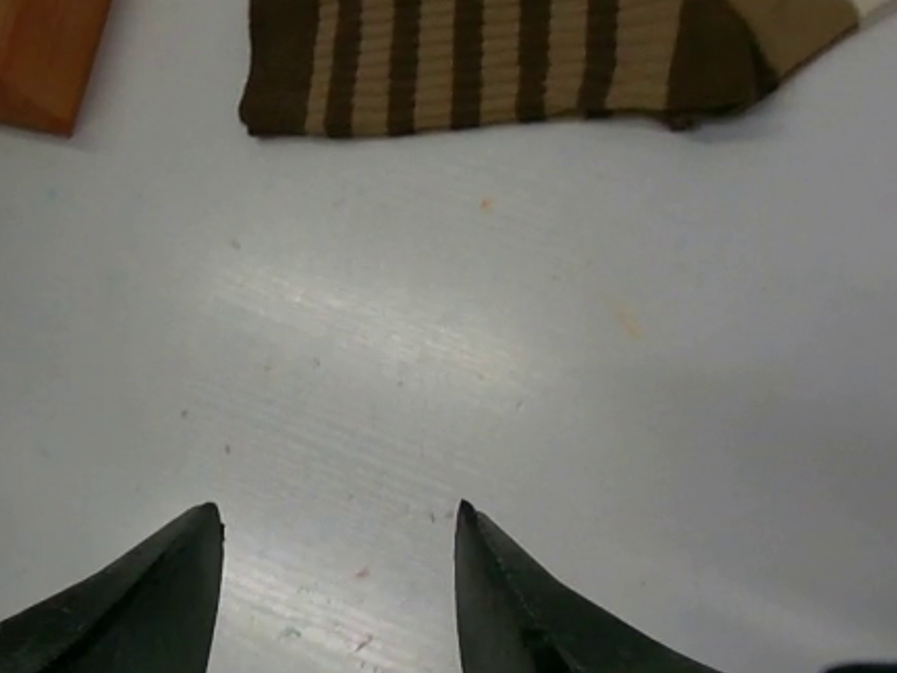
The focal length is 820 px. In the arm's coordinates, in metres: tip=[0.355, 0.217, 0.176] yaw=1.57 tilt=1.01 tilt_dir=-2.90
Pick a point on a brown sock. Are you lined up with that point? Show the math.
Brown sock: at (513, 34)
Spot straight below the gripper: (510, 517)
Error right in the image ≈ 0.006 m
Error up in the image ≈ 0.181 m
Image right, in the arm's axes = (cos(yaw), sin(yaw)) = (cos(1.57), sin(1.57)) = (0.001, 1.000)
Image up, in the arm's axes = (-sin(yaw), cos(yaw)) = (-1.000, 0.001)
Move = error right × image right + error up × image up = 0.006 × (0.001, 1.000) + 0.181 × (-1.000, 0.001) = (-0.181, 0.006) m
Goal = tip + move = (0.355, 0.217) + (-0.181, 0.006) = (0.174, 0.223) m
Distance to move = √((-0.181)² + 0.006²) = 0.181 m
Lined up (within 0.02 m)? 0.181 ≥ 0.02, so no
